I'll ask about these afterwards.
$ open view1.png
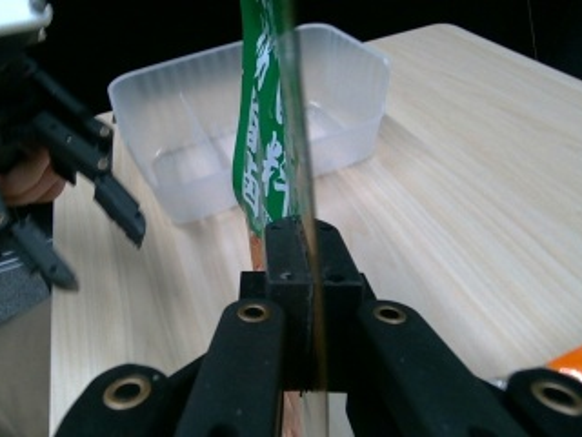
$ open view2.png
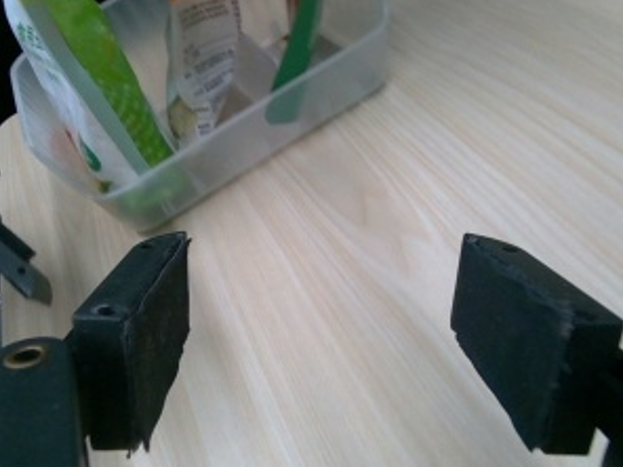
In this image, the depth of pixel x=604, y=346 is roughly 7.1 cm.
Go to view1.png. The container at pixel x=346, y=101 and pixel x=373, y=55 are 6.8 cm apart.
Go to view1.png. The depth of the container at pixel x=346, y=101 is 43.1 cm.
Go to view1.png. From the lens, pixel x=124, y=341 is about 27.5 cm away.
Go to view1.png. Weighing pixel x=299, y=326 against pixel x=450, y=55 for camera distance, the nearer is pixel x=299, y=326.
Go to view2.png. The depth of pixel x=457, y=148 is 28.6 cm.
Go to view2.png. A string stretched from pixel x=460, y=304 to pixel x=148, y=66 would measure 34.1 cm.
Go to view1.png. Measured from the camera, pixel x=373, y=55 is 36.9 cm away.
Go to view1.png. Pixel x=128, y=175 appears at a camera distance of 41.2 cm.
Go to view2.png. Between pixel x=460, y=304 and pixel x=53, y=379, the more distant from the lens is pixel x=460, y=304.
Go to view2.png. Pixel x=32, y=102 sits 29.0 cm from the camera.
